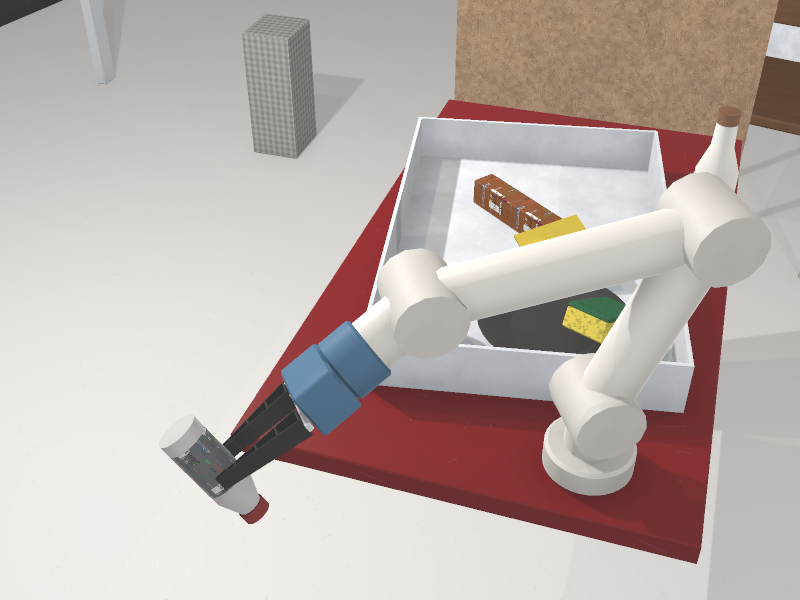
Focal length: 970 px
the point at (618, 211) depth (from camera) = 5.1 ft
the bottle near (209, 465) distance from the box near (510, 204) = 2.3 ft
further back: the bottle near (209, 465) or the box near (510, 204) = the box
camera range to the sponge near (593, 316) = 4.0 ft
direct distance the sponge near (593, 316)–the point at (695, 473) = 0.7 ft
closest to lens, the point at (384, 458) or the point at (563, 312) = the point at (384, 458)
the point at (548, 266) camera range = 3.1 ft
